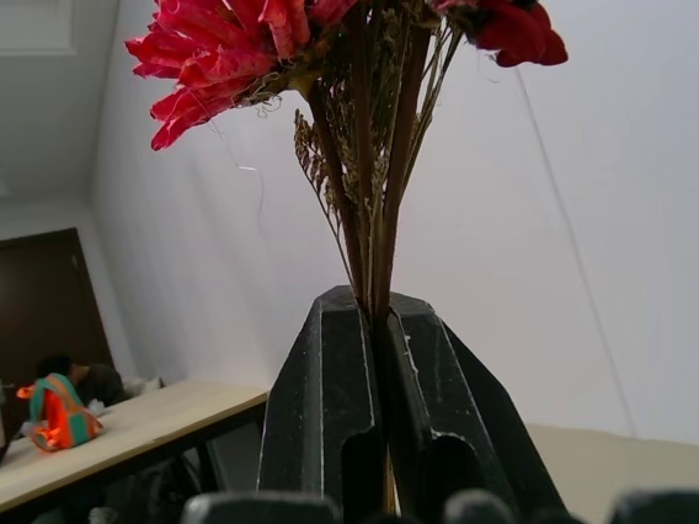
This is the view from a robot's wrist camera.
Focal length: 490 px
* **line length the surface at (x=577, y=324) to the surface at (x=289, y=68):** 59.4 centimeters.
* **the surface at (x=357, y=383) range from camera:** 6.5 centimeters.
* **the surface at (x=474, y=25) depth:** 7.8 centimeters.
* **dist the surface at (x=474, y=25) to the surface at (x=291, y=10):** 3.0 centimeters.
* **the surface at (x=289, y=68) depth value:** 8.4 centimeters.
